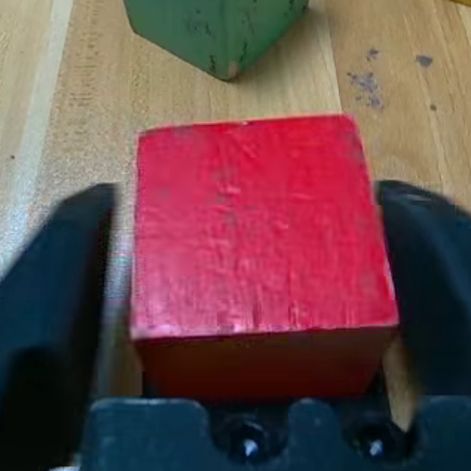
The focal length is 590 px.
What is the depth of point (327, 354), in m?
0.096
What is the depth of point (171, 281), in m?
0.095
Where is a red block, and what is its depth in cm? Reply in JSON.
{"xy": [263, 293], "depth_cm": 9.3}
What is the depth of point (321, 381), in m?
0.105
